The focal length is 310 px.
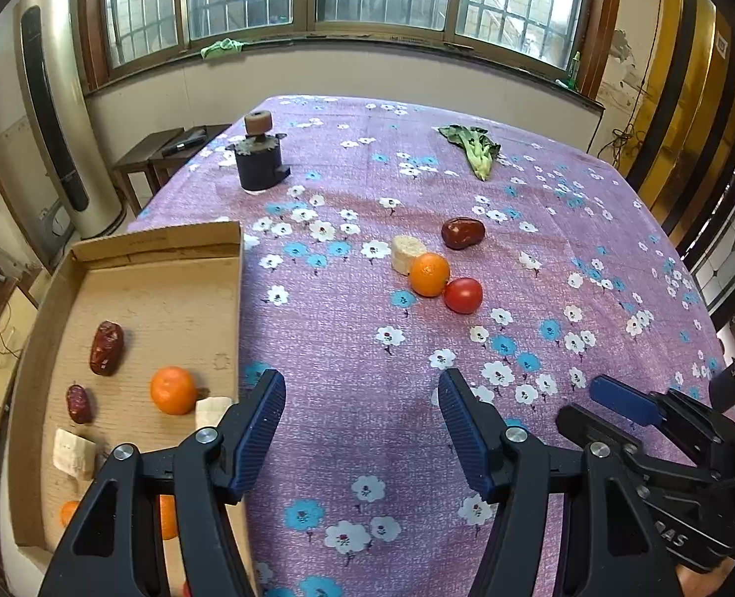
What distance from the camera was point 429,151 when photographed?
0.440m

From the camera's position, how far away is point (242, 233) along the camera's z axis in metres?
0.240

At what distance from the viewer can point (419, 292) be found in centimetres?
25.2

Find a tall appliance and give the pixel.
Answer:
(54, 114)

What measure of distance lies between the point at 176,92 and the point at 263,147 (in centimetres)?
138.3

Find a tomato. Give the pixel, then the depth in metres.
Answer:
(463, 295), 0.237 metres

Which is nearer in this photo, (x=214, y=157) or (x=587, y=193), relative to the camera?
(x=214, y=157)

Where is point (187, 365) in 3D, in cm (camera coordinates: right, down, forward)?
(-13.4, 5.0, 19.6)

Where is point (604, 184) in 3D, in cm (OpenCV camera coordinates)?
(51.9, -24.6, 48.1)

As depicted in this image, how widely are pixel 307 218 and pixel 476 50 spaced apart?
1281 millimetres

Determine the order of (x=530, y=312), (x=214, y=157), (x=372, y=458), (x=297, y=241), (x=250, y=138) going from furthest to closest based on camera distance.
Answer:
1. (x=214, y=157)
2. (x=250, y=138)
3. (x=297, y=241)
4. (x=530, y=312)
5. (x=372, y=458)

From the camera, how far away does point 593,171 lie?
1.694 ft

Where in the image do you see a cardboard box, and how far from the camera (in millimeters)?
[178, 298], 230 millimeters

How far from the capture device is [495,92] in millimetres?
996

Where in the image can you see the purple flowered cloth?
(550,278)

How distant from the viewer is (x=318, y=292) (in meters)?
0.255

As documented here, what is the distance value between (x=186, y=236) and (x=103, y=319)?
0.374 ft

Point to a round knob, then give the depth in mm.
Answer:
[259,123], 295 mm

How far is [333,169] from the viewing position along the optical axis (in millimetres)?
379

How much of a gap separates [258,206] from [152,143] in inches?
54.31

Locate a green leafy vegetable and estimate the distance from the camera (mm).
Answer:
(476, 146), 421 mm

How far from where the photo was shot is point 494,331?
242mm

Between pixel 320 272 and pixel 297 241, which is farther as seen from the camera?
pixel 297 241
